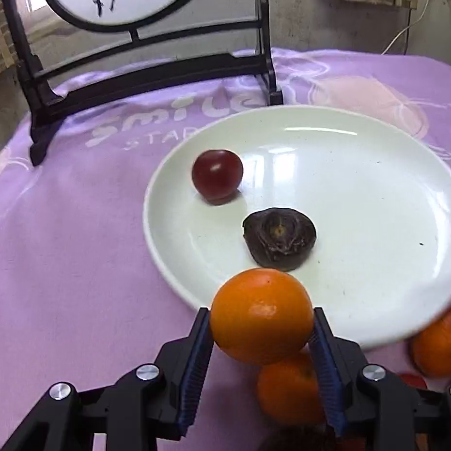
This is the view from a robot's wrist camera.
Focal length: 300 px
Input: A time-of-flight sensor at the camera times light round trips. Which gives the shorter round trip: the small orange near (262, 310) or the dark fruit near (278, 238)?
Output: The small orange
Input: Which one, the orange tomato near (448, 343) or the dark fruit near (278, 238), is not the leftmost of the two?
Output: The orange tomato
Input: Is pulling the orange tomato near (448, 343) to the right in the photo a way to move it away from the small orange near (262, 310)?
Output: Yes
